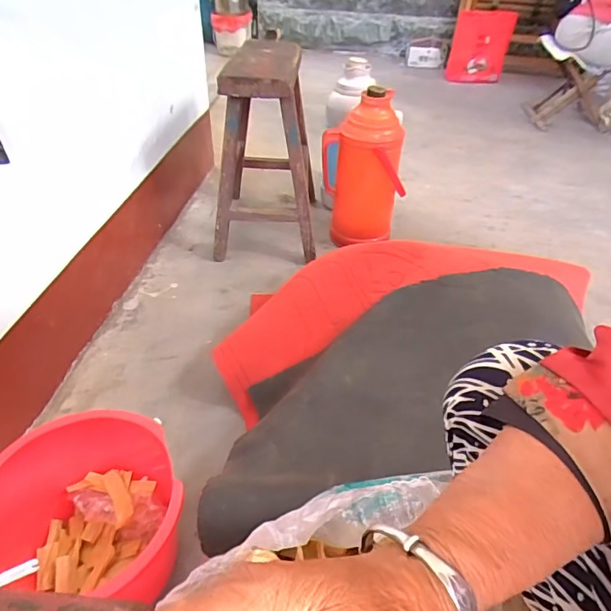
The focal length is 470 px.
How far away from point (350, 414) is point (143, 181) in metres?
0.818

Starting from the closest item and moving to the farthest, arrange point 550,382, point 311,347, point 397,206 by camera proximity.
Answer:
point 550,382, point 311,347, point 397,206

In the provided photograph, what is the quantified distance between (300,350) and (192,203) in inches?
29.77

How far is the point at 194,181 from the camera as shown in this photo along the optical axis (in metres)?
1.425

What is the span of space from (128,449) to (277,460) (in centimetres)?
21.6

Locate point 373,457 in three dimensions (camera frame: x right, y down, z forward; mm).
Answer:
(79, 177, 545)

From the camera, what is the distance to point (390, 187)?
1.143m

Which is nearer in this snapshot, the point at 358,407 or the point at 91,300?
the point at 358,407

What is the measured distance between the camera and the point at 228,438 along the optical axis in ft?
2.558

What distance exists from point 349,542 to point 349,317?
445 millimetres

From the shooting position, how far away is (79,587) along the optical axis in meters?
0.580

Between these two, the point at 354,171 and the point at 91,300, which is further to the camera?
the point at 354,171

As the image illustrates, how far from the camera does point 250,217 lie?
3.665ft

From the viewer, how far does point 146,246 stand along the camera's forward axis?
116.2cm

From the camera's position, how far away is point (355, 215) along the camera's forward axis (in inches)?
46.36

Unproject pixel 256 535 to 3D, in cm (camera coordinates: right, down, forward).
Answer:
(-4.0, 18.9, 38.3)

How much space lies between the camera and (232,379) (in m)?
0.812

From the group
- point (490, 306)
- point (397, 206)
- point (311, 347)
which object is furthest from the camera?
point (397, 206)

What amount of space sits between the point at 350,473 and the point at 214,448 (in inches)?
12.38

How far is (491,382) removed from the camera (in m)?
0.321

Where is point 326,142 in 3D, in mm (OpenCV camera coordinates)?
(49, -383, 1099)

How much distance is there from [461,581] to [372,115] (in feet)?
3.334

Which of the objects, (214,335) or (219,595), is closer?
(219,595)
